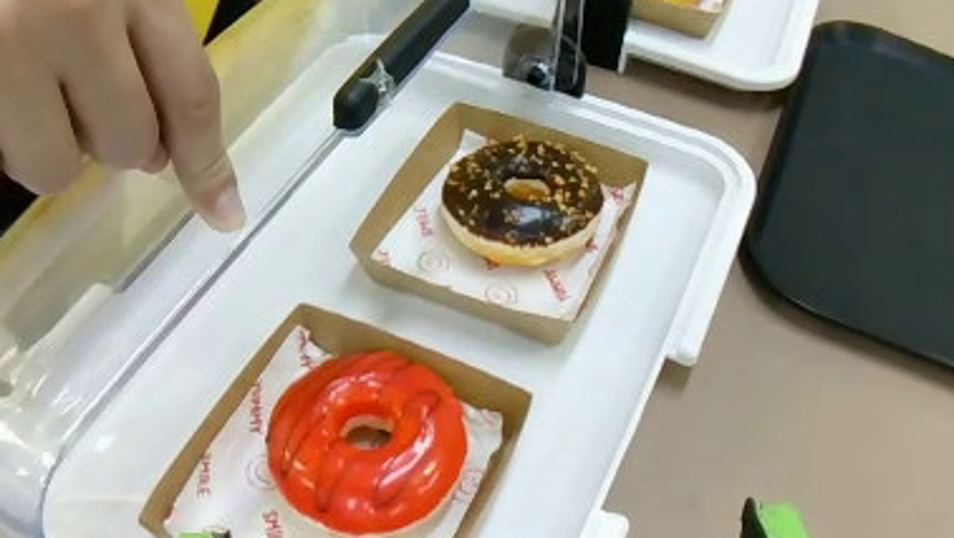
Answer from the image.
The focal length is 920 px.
Is the chocolate donut at [523, 200] less wide than 4.1 cm?
a. No
b. Yes
a
relative to the chocolate donut at [523, 200], is the red-glazed donut at [349, 488] left or right in the picture?
a. left
b. right
a
Which direction, right or left, would a robot push the black tray at [927, 205] to get it to the chocolate donut at [523, 200]?
a. left
b. right
a
